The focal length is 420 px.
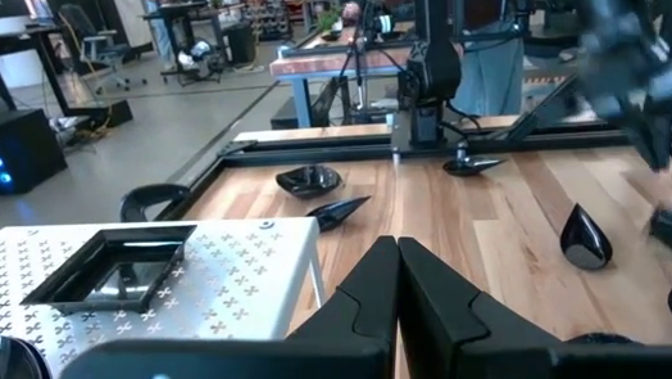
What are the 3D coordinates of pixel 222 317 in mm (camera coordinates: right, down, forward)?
(-56, 64, 210)

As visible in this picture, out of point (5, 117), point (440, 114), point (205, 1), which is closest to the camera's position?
point (440, 114)

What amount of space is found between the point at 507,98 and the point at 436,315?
6.853 feet

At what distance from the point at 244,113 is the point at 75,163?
1582mm

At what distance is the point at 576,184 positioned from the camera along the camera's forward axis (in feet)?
1.892

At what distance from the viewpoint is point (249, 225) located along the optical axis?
28.2 cm

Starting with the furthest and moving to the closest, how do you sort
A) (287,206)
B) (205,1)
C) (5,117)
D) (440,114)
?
(205,1), (5,117), (440,114), (287,206)

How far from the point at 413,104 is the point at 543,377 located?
26.85 inches

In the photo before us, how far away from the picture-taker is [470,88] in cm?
195.4

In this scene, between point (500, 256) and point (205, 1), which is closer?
point (500, 256)

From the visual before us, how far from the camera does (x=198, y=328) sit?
0.205 meters

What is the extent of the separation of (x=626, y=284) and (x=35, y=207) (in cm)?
355.2

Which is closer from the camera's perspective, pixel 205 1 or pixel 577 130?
pixel 577 130

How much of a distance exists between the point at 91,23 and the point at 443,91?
575.0 centimetres

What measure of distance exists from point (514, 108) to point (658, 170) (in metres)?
1.710

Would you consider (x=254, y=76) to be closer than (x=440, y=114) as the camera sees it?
No

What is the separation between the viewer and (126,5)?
17.875ft

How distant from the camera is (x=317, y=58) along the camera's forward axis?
183.1 centimetres

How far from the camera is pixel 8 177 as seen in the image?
10.575 feet

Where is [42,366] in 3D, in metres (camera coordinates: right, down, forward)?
(-0.113, 0.068, 0.168)

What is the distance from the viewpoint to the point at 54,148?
352.9cm

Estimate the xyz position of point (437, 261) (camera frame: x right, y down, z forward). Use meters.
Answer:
(0.022, 0.015, 0.088)

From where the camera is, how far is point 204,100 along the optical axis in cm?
509.4
